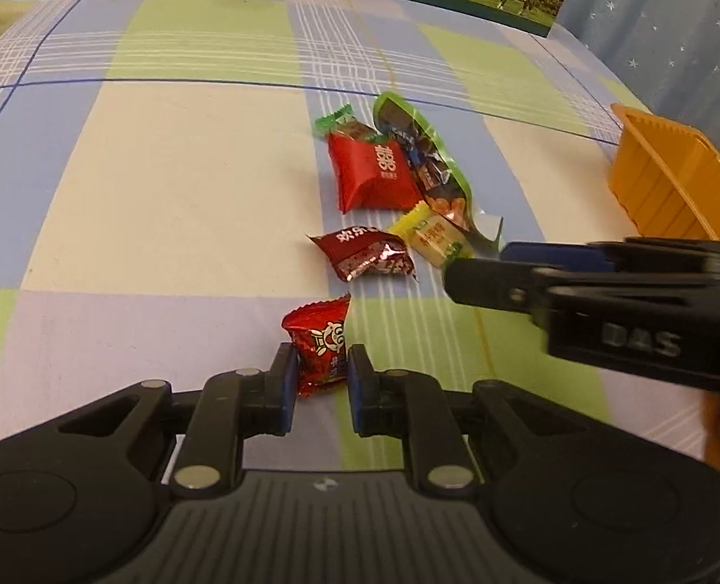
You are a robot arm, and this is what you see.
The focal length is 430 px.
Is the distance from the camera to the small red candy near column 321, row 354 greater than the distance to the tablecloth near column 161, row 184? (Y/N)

N

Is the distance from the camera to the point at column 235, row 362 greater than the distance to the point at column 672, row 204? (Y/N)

N

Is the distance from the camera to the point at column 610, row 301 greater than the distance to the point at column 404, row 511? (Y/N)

Y

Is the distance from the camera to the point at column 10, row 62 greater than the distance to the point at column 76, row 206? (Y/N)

Y

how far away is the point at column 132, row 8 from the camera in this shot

30.5 cm

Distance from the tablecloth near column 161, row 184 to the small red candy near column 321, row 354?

13.2 cm

